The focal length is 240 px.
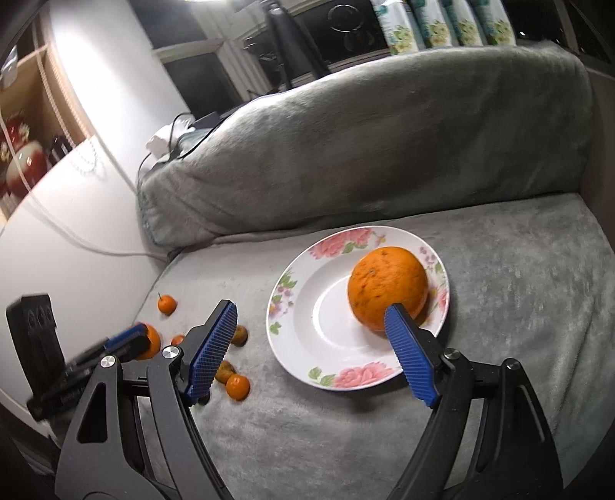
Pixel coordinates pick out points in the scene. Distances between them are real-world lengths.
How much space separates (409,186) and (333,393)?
9.51 inches

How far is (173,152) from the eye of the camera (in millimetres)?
399

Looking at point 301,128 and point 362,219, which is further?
point 362,219

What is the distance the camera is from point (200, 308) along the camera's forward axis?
0.347 metres

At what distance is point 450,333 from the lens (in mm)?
167

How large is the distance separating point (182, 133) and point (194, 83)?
576mm

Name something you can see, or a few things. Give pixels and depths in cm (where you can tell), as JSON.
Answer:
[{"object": "cable", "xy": [77, 238]}, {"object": "stemmed mandarin", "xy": [167, 304], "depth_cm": 36.5}, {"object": "thick grey cushion", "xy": [365, 154], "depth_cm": 24.9}, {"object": "flowered white plate", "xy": [292, 280], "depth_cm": 26.7}]

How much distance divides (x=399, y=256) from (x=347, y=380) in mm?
107

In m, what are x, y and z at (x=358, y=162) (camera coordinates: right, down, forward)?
(0.057, -0.092, 0.257)

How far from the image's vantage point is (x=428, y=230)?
10.30 inches

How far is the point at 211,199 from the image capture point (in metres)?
0.369

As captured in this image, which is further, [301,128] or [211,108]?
[211,108]

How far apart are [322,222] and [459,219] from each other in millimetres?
194

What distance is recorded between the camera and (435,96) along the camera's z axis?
18.1 centimetres

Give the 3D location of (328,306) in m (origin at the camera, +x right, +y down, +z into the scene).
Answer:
(0.021, 0.069, 0.248)

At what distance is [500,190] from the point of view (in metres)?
0.219

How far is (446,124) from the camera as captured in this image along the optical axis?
198 mm

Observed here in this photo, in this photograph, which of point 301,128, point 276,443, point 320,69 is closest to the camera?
point 276,443
